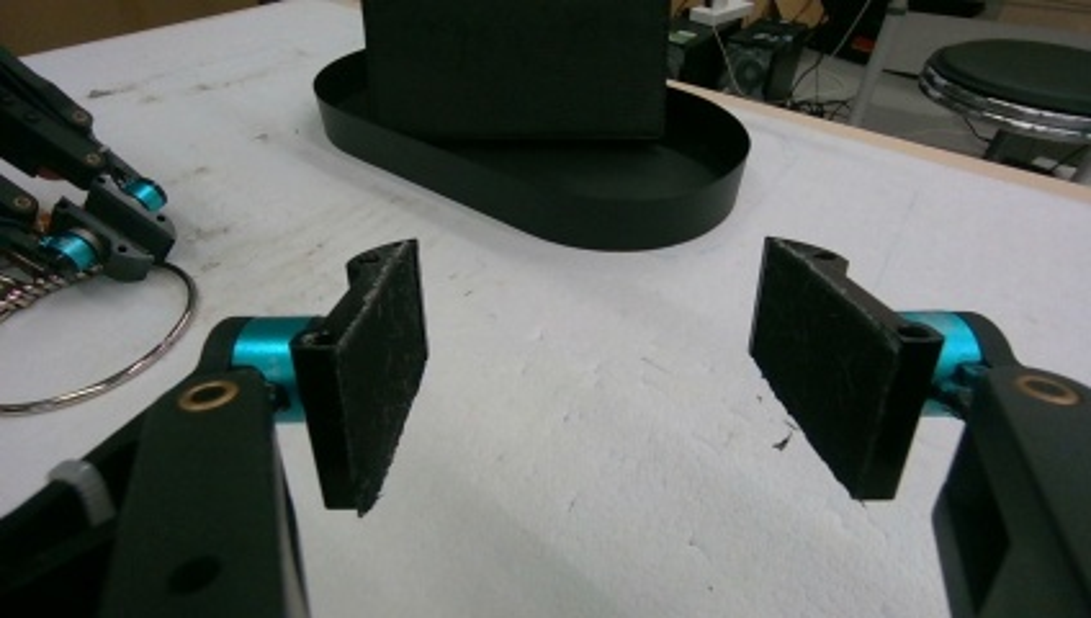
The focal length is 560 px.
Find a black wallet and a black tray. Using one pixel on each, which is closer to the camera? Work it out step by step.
Black wallet: at (490, 70), depth ≈ 34.2 cm
Black tray: at (562, 199), depth ≈ 26.4 cm
Depths: 26.4 < 34.2
Closer: black tray
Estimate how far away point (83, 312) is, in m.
0.239
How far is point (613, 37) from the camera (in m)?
0.334
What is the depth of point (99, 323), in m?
0.235
